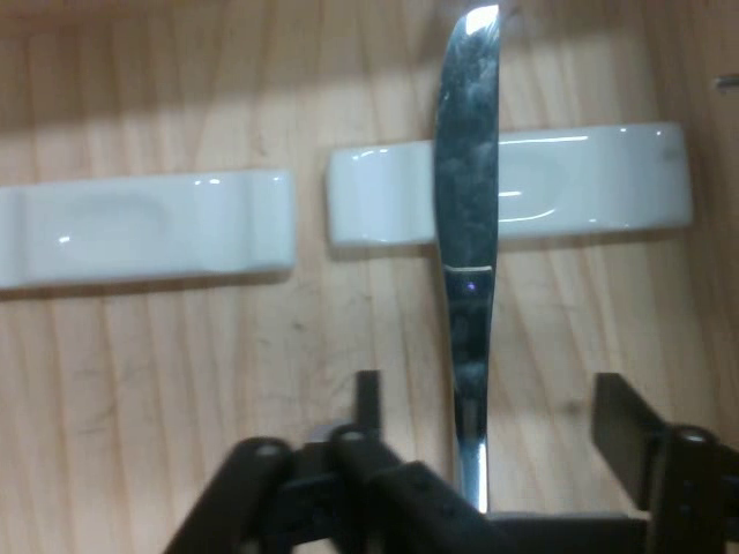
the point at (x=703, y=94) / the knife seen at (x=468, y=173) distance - 76 millimetres.
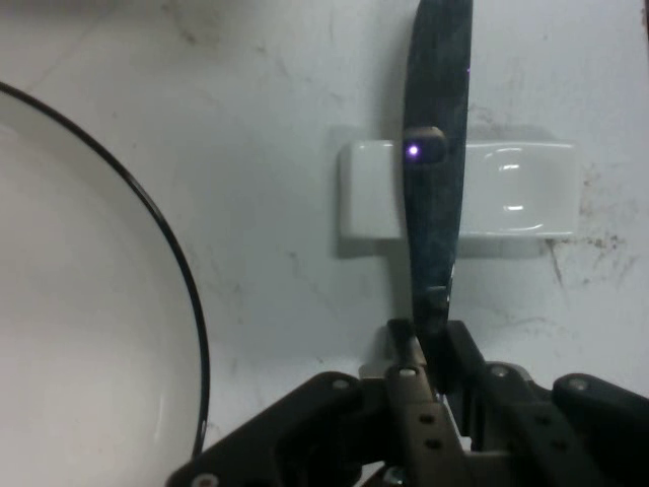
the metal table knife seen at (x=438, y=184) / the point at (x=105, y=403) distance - 130 millimetres.
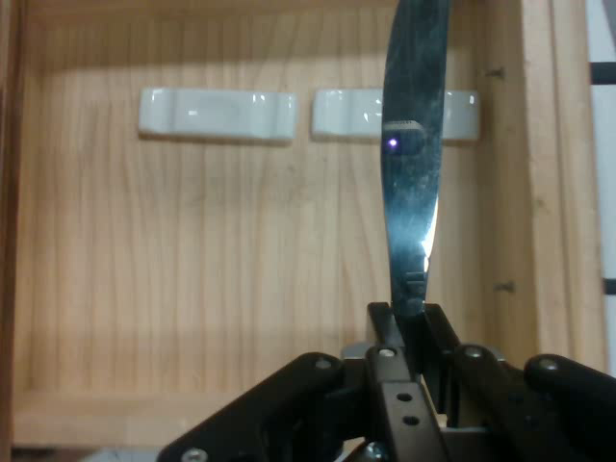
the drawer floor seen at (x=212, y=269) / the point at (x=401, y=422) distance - 310 millimetres.
